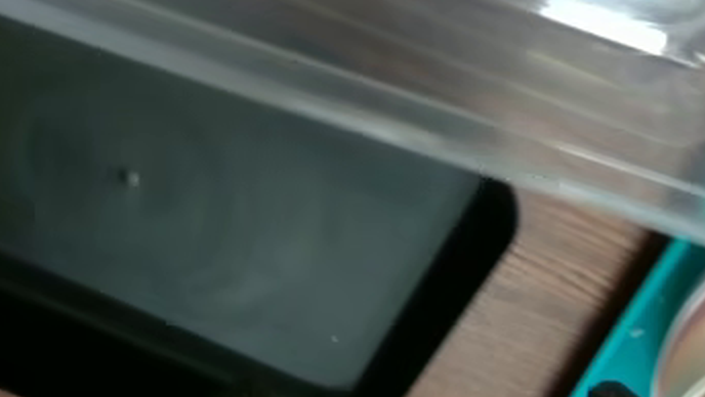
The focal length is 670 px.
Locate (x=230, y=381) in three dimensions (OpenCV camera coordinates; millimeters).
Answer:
(-56, 85, 322)

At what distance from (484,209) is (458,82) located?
2.08 inches

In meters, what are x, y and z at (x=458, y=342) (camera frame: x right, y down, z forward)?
(0.047, 0.063, 0.291)

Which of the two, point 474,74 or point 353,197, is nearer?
point 474,74

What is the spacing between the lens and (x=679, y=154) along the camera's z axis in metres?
0.230

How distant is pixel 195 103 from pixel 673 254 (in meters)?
0.188

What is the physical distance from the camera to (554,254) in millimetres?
260

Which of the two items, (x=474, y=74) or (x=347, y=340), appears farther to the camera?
(x=347, y=340)

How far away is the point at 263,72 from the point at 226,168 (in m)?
0.044

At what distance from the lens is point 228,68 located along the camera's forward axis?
0.802ft

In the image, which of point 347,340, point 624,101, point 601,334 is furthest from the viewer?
point 347,340

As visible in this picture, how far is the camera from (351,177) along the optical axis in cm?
25.8

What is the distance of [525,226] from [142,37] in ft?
0.519

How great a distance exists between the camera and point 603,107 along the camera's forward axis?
226 millimetres

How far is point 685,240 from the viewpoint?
23.7cm

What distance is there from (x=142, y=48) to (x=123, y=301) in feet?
0.395

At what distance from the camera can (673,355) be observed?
0.796 ft

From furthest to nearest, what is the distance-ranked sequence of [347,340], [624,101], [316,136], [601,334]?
[347,340] → [601,334] → [316,136] → [624,101]

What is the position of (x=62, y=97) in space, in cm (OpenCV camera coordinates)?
(-10.9, -3.9, 26.3)

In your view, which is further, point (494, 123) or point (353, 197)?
point (353, 197)

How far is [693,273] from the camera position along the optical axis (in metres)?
0.245

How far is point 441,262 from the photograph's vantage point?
271 millimetres

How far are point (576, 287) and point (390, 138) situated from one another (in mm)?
100
